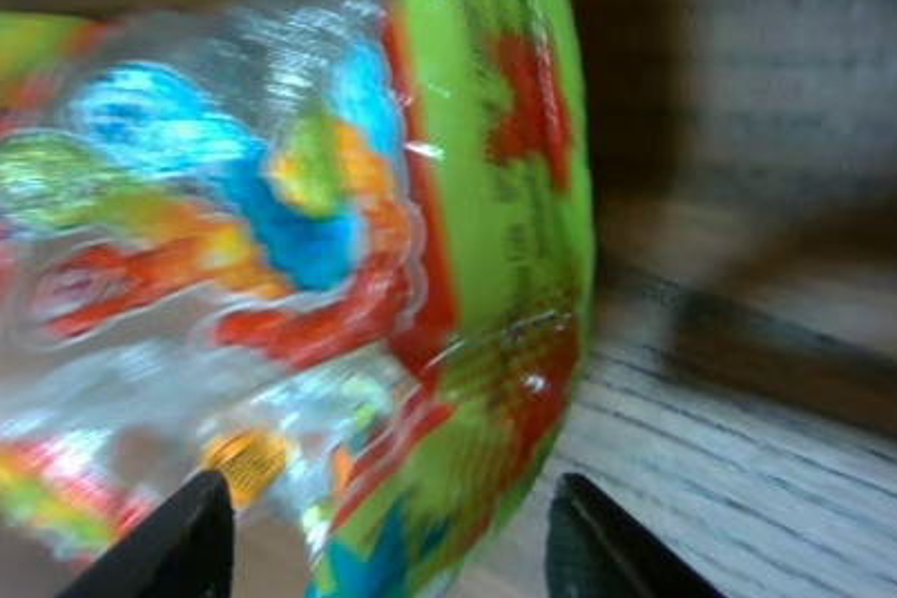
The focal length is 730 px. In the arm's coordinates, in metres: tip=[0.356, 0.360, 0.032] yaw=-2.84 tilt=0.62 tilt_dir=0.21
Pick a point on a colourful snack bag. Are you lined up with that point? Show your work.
Colourful snack bag: pixel (230, 213)
Where the gripper would land if lowered vertically: (402, 495)
Error right in the picture: about -0.029 m
Error up in the picture: about 0.034 m
Picture right, in the arm's axes = (cos(yaw), sin(yaw)) = (cos(-2.84), sin(-2.84)) = (-0.955, -0.297)
Picture up, in the arm's axes = (-sin(yaw), cos(yaw)) = (0.297, -0.955)
Move = error right * picture right + error up * picture up = -0.029 * (-0.955, -0.297) + 0.034 * (0.297, -0.955) = (0.038, -0.024) m
Target = tip + move = (0.356, 0.360) + (0.038, -0.024) = (0.394, 0.336) m
Distance to move = sqrt(0.038^2 + (-0.024)^2) = 0.045 m
Lined up (within 0.02 m)? 0.045 >= 0.02, so no
